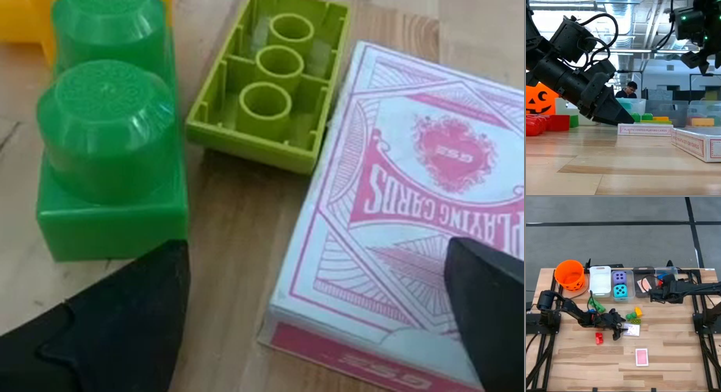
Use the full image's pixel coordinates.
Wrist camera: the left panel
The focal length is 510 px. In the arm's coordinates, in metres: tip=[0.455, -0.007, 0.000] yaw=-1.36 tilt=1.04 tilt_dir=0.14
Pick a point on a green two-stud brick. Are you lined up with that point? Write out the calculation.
Green two-stud brick: pixel (108, 124)
Going straight down, the gripper lands at: (325, 262)
Error right in the picture: about -0.044 m
Error up in the picture: about 0.013 m
Picture right, in the arm's axes = (cos(yaw), sin(yaw)) = (cos(-1.36), sin(-1.36)) = (0.209, -0.978)
Picture up, in the arm's axes = (-sin(yaw), cos(yaw)) = (0.978, 0.209)
Move = error right * picture right + error up * picture up = -0.044 * (0.209, -0.978) + 0.013 * (0.978, 0.209) = (0.004, 0.046) m
New position = tip + move = (0.455, -0.007) + (0.004, 0.046) = (0.459, 0.039) m
Distance to move = sqrt(0.004^2 + 0.046^2) = 0.046 m
Lined up (within 0.02 m)? 0.046 >= 0.02, so no
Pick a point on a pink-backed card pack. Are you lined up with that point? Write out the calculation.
Pink-backed card pack: pixel (439, 226)
Going straight down, the gripper lands at: (325, 262)
Error right in the picture: about 0.025 m
Error up in the picture: about 0.007 m
Picture right, in the arm's axes = (cos(yaw), sin(yaw)) = (cos(-1.36), sin(-1.36)) = (0.209, -0.978)
Picture up, in the arm's axes = (-sin(yaw), cos(yaw)) = (0.978, 0.209)
Move = error right * picture right + error up * picture up = 0.025 * (0.209, -0.978) + 0.007 * (0.978, 0.209) = (0.012, -0.023) m
New position = tip + move = (0.455, -0.007) + (0.012, -0.023) = (0.467, -0.030) m
Distance to move = sqrt(0.012^2 + (-0.023)^2) = 0.026 m
Lined up (within 0.02 m)? 0.026 >= 0.02, so no
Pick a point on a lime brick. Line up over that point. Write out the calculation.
Lime brick: pixel (271, 74)
Going straight down, the gripper lands at: (325, 262)
Error right in the picture: about -0.014 m
Error up in the picture: about 0.046 m
Picture right, in the arm's axes = (cos(yaw), sin(yaw)) = (cos(-1.36), sin(-1.36)) = (0.209, -0.978)
Picture up, in the arm's axes = (-sin(yaw), cos(yaw)) = (0.978, 0.209)
Move = error right * picture right + error up * picture up = -0.014 * (0.209, -0.978) + 0.046 * (0.978, 0.209) = (0.042, 0.023) m
New position = tip + move = (0.455, -0.007) + (0.042, 0.023) = (0.497, 0.016) m
Distance to move = sqrt(0.042^2 + 0.023^2) = 0.048 m
Lined up before the move (within 0.02 m)? 0.048 >= 0.02, so no
